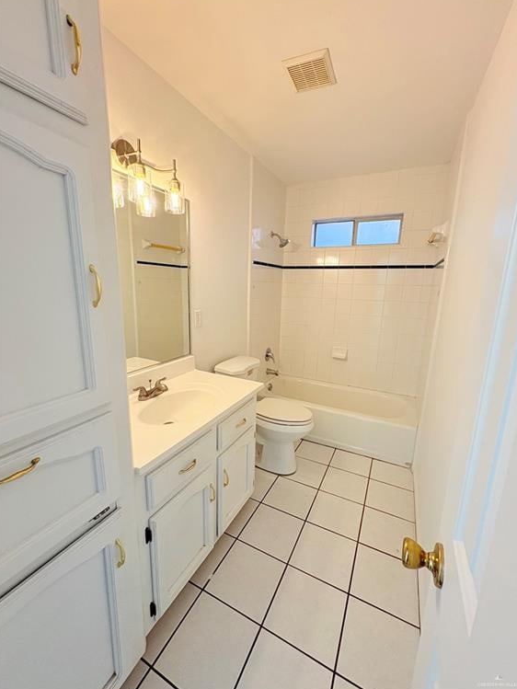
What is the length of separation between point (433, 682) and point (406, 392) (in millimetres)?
2574

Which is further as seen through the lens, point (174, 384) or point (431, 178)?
point (431, 178)

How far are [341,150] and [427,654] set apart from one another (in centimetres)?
268

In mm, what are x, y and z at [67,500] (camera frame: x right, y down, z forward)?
(-460, 376, 690)

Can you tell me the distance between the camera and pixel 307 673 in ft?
3.51

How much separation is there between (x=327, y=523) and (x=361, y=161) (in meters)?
2.74

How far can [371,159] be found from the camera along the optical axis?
233 cm

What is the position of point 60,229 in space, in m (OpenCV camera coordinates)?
(-0.42, -0.24, 0.60)

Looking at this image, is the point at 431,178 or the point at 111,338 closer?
the point at 111,338

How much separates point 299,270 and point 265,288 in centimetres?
53

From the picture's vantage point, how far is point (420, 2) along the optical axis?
105 cm

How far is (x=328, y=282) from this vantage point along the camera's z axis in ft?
9.71

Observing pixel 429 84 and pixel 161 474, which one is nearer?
pixel 161 474

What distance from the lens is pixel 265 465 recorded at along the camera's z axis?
7.29 ft

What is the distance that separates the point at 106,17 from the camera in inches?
45.4

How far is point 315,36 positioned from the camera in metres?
1.21

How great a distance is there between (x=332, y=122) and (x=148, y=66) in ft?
3.63

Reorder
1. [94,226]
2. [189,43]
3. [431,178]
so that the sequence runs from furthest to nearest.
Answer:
1. [431,178]
2. [189,43]
3. [94,226]

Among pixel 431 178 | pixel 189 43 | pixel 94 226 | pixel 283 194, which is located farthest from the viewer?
pixel 283 194

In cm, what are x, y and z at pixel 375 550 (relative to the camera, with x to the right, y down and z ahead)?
(64, 113, 157)

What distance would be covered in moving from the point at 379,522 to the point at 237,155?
8.84 feet

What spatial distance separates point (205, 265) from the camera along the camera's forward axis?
1942 millimetres

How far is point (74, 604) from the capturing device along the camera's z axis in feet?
2.46
